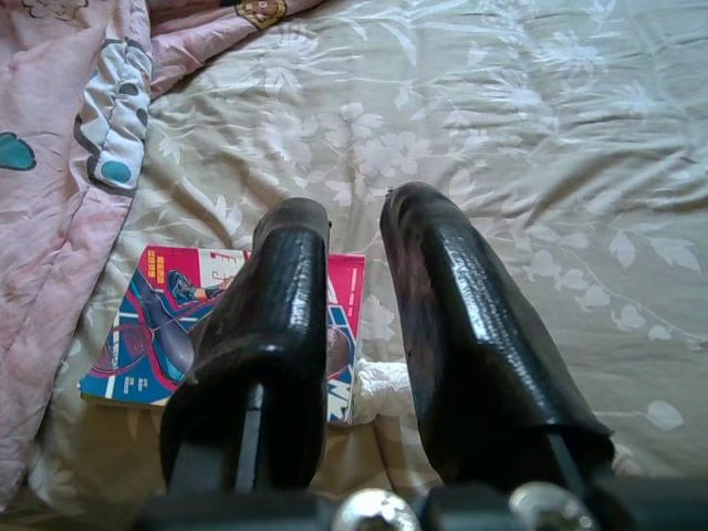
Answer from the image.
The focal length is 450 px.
Operator: please estimate depth for the spot at column 152, row 381
Reply in plain English.
Robot: I'd estimate 34.5 cm.
Operator: Find the depth of the spot at column 101, row 372. Reply in plain English.
Robot: 34.9 cm, roughly.
Operator: How far back from the lens is the spot at column 62, row 22? Reply in plain English.
Robot: Estimated at 64.7 cm.
